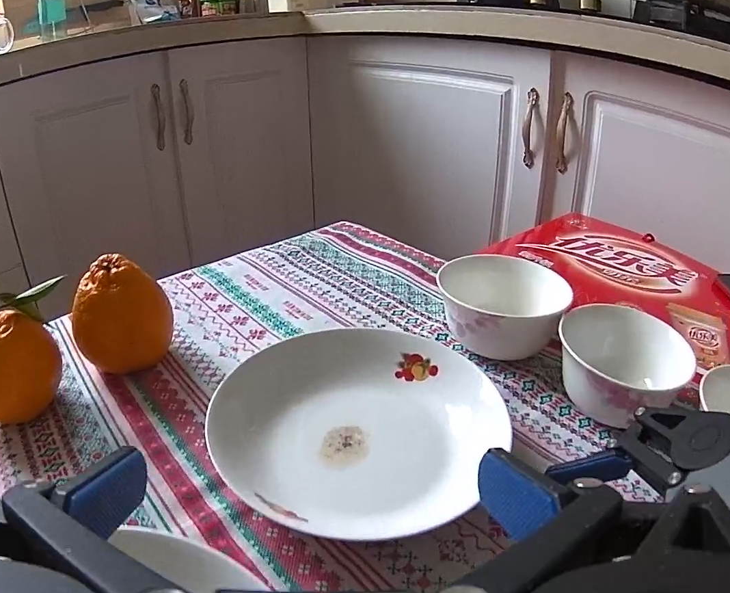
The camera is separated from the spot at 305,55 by 116.8 cm.
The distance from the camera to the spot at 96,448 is 29.8 cm.
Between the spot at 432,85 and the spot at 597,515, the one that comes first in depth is the spot at 597,515.
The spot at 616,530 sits 8.5 cm from the camera.
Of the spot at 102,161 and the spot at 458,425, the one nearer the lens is the spot at 458,425.
